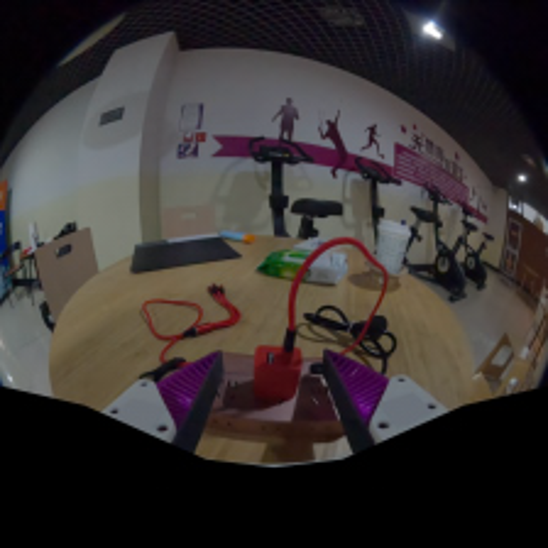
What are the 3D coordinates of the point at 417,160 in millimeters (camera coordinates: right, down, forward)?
(2060, -1628, 2222)

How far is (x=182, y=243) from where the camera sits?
675 millimetres

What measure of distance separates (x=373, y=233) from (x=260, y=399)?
2.680 meters

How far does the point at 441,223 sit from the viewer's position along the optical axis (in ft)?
7.554

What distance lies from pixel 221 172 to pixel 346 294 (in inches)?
71.92

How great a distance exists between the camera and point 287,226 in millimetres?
2175

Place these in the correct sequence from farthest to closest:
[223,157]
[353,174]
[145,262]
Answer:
1. [353,174]
2. [223,157]
3. [145,262]

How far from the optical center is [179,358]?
0.234m

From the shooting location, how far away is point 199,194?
1.859 meters

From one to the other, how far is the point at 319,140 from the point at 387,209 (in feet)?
4.066

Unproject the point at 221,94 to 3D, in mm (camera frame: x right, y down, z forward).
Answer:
(-517, -1751, 1473)

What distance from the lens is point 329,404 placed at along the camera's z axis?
163 millimetres

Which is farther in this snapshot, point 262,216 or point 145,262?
point 262,216

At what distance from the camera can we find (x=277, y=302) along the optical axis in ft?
1.302

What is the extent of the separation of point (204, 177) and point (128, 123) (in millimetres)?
955

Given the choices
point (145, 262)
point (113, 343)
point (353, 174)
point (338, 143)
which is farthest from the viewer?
point (353, 174)

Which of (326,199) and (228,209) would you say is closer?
(228,209)

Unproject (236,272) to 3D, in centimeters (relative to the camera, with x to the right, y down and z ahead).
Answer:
(-9.1, -0.1, 50.9)

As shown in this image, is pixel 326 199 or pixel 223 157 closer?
pixel 223 157

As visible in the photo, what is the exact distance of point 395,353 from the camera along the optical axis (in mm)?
265

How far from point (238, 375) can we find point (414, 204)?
324.6 centimetres

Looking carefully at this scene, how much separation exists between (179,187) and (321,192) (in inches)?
56.83

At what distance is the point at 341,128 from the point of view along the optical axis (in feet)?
6.145
